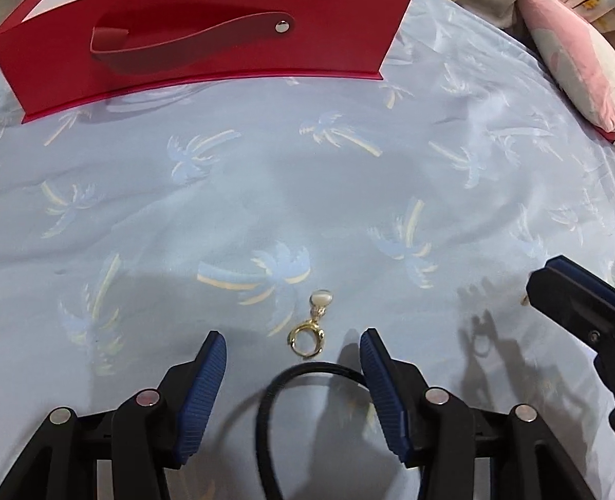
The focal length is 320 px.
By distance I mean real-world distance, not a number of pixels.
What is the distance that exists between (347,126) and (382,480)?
20.9cm

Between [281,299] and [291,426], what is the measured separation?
0.055 metres

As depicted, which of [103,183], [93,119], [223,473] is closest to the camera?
[223,473]

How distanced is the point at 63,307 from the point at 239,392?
0.305ft

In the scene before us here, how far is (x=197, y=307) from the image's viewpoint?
0.129 metres

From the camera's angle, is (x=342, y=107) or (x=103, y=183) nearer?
(x=103, y=183)

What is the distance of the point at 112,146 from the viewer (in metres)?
0.168

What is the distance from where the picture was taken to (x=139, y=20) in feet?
0.488

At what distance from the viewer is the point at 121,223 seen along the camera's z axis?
0.468 ft

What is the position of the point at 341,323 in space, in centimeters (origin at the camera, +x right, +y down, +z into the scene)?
(1.5, 3.2, 13.6)

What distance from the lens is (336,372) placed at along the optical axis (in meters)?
0.125

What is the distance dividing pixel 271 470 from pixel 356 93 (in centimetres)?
25.5

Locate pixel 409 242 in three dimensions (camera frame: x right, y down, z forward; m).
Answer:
(0.055, -0.004, 0.165)

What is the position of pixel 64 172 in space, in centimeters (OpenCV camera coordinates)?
(-15.2, -5.0, 15.2)

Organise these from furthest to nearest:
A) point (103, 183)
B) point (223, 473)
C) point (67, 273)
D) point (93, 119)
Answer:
point (93, 119) > point (103, 183) > point (67, 273) > point (223, 473)

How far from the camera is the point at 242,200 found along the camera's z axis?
0.161 metres

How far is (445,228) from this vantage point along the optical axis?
0.175 m

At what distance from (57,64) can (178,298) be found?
20.4cm

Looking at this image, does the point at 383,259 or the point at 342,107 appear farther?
the point at 342,107

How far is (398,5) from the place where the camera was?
7.17 inches

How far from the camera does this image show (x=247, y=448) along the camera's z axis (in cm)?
10.4

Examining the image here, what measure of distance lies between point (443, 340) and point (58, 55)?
1.006ft

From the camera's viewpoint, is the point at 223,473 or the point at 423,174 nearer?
the point at 223,473
